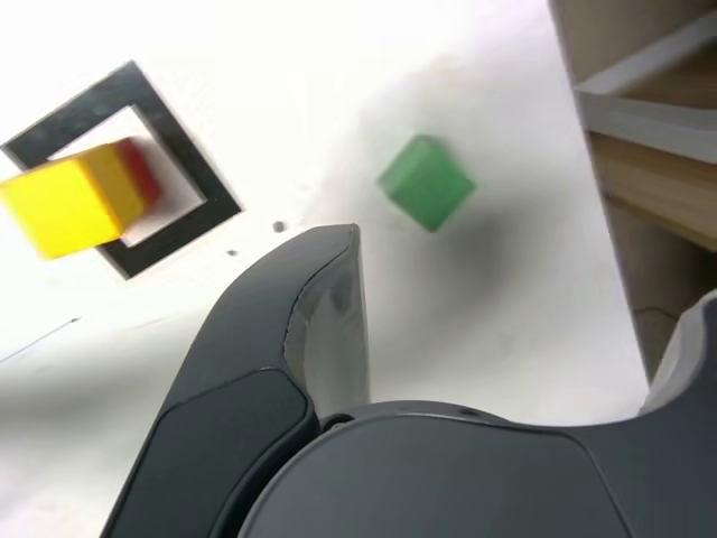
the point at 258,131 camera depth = 273 millimetres
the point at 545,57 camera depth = 276 millimetres
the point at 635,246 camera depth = 1203 millimetres
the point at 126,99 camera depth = 255 millimetres
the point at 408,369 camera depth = 372 millimetres
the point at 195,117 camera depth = 264 millimetres
